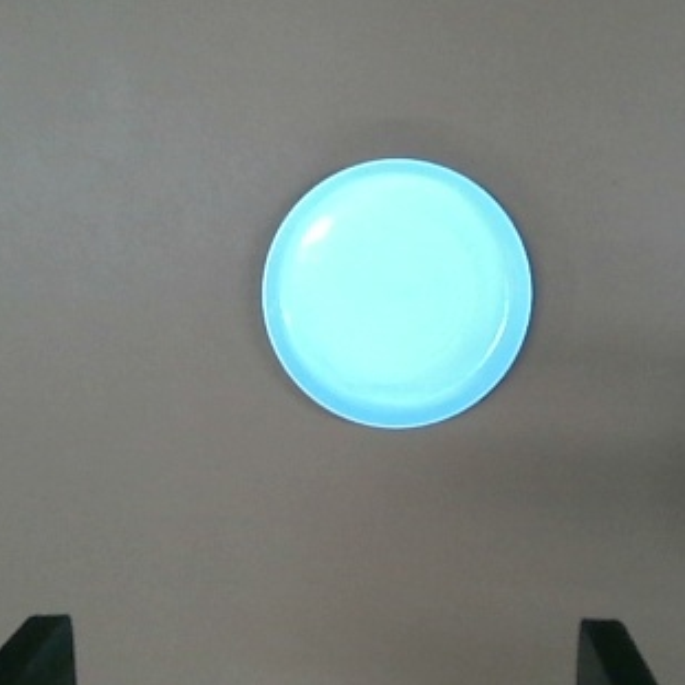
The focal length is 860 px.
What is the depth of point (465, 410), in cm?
59.7
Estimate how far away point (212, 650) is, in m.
0.635
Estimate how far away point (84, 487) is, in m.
0.623
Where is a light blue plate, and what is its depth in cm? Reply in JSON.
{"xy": [399, 289], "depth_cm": 60.3}
